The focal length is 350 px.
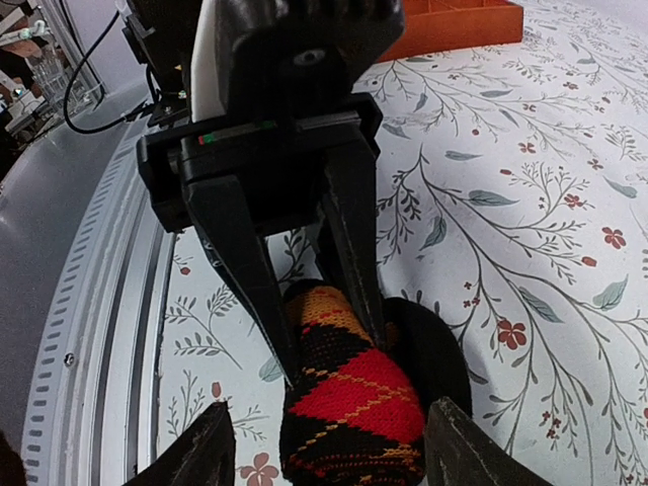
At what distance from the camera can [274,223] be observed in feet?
0.49

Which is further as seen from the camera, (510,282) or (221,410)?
(510,282)

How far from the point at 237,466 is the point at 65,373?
147mm

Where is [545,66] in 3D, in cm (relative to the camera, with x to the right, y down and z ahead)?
(24.1, -19.1, 29.2)

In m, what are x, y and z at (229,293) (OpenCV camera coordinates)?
(-0.057, 0.031, 0.196)

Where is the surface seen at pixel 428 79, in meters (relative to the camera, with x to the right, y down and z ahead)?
(0.102, -0.160, 0.308)

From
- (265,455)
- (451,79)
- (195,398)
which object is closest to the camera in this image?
(265,455)

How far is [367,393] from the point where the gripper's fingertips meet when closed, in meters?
0.01

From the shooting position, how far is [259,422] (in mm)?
144

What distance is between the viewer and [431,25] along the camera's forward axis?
323 millimetres

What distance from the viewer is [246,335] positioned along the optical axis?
0.576 ft

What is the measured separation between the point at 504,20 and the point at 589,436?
0.42 metres

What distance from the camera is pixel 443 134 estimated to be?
245mm

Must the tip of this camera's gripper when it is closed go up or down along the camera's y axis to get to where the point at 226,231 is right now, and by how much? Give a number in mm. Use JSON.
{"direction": "up", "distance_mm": 55}

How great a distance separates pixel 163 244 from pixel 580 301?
27.1 cm

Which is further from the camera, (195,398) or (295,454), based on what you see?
(195,398)

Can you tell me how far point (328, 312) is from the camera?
0.12 m

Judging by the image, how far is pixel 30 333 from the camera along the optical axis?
0.684 ft

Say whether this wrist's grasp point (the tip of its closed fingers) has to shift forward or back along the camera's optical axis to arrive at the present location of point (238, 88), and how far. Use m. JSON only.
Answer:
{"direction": "back", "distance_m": 0.021}

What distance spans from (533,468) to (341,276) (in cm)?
11.7

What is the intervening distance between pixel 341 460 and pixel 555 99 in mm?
326

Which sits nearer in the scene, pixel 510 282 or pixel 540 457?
pixel 540 457

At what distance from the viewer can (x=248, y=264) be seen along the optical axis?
0.361 feet

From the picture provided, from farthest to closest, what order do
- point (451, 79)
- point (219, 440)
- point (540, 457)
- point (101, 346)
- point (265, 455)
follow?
point (451, 79) → point (101, 346) → point (265, 455) → point (540, 457) → point (219, 440)

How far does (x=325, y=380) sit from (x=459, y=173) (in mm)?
168

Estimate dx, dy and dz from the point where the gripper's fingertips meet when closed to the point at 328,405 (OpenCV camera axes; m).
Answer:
(-0.001, -0.001, 0.006)

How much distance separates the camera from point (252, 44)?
0.06 metres
